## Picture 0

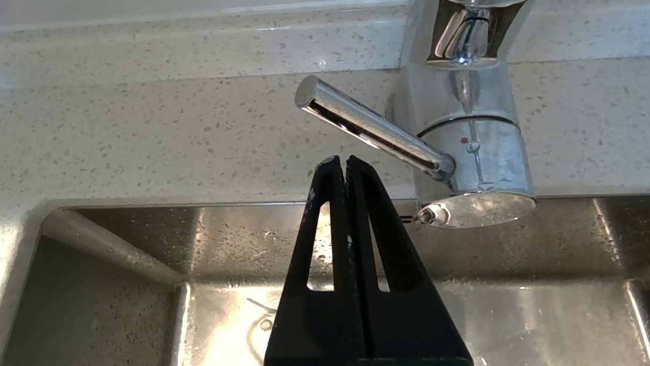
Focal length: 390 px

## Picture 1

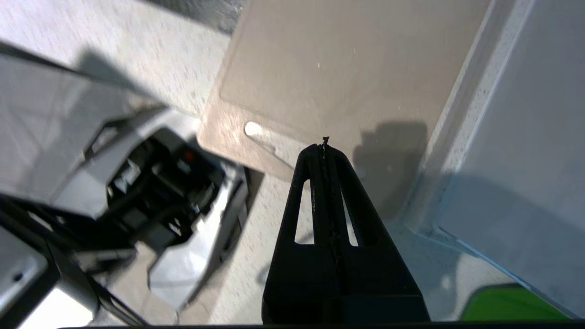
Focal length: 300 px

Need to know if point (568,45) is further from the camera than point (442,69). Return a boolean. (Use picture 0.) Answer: True
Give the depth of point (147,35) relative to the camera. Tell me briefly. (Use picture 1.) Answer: Looks like 33.8 cm.
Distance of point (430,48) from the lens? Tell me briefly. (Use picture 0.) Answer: The camera is 16.3 cm from point (430,48).
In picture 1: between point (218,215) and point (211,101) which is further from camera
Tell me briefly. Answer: Point (218,215) is further.
